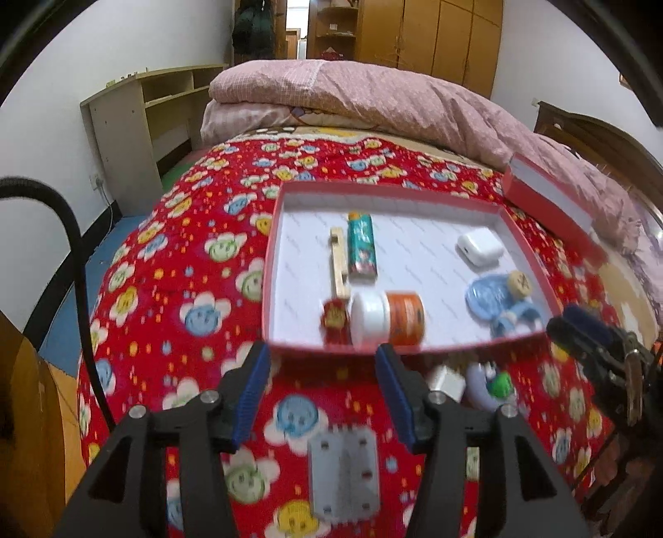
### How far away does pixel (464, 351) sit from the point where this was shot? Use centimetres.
16.1

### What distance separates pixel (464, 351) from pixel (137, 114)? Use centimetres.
133.0

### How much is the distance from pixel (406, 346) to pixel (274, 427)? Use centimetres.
9.8

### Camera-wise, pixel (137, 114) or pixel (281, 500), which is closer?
pixel (281, 500)

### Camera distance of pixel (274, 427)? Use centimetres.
14.1

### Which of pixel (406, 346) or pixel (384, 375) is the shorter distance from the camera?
pixel (384, 375)

